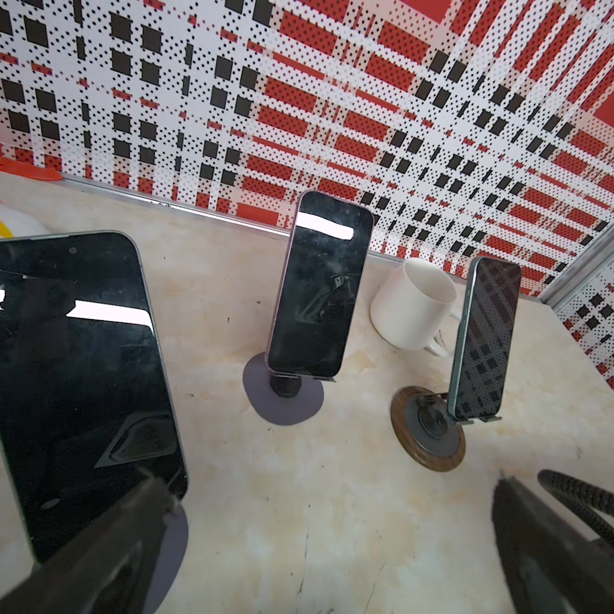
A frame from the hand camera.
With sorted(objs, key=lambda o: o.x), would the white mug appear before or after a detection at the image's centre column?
After.
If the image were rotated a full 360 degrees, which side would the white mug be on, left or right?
Right.
